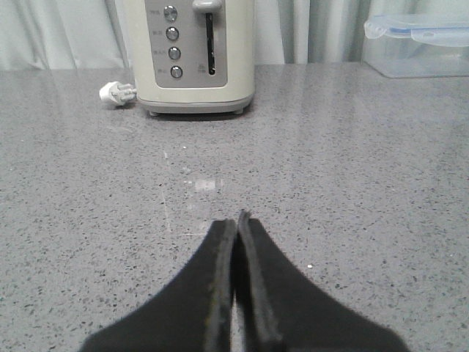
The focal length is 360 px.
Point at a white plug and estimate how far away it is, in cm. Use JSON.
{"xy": [116, 94], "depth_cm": 47.3}
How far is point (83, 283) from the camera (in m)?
0.230
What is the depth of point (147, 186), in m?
0.324
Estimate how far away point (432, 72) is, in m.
0.570
